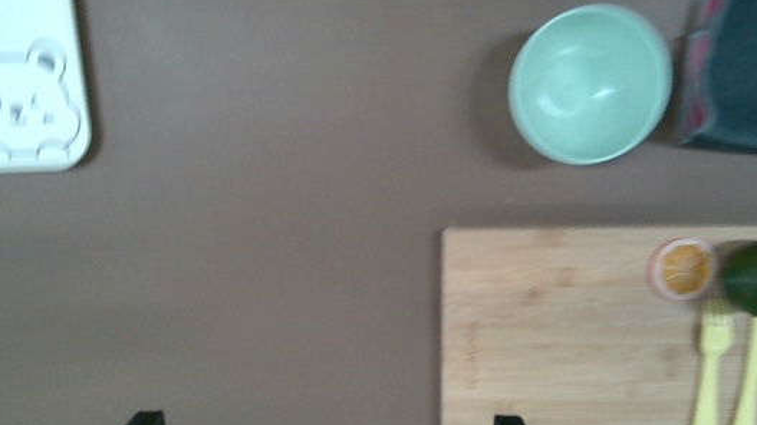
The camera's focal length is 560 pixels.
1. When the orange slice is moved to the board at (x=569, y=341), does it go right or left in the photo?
left
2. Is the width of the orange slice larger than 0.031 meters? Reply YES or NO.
YES
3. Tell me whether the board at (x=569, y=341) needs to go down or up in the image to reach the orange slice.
up
